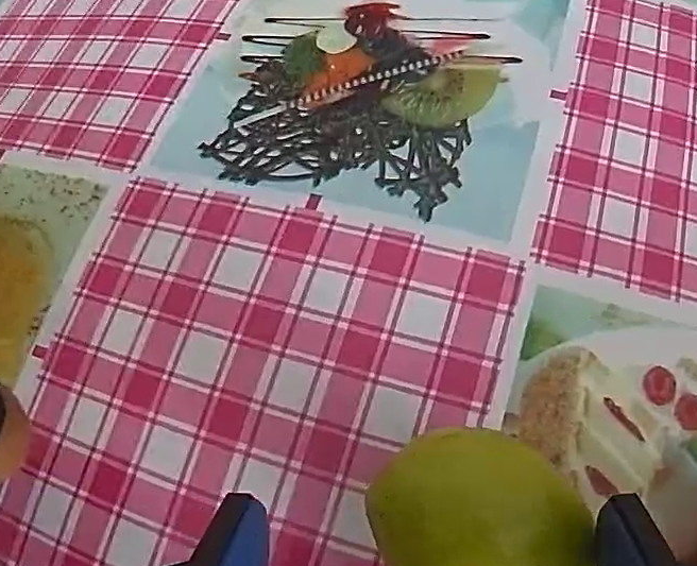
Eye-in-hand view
Q1. Can you estimate how far the surface at (132, 67) is from the surface at (103, 38) in mm? Leave out the unit.
A1. 27

Q2. I'd like the distance from the camera to the surface at (447, 326). Measure in mm. Leave out the unit.
A2. 166

Q3. Looking at this photo, what's the depth of the surface at (605, 416) in mm? Leave out the unit.
A3. 151

Q4. Checking: how far is the surface at (447, 326) from the surface at (565, 547) in mm? Leave out the unit.
A4. 70

Q5. Estimate the distance that separates the surface at (240, 221) and the surface at (605, 416). Measure in mm. Leave out the unit.
A5. 114

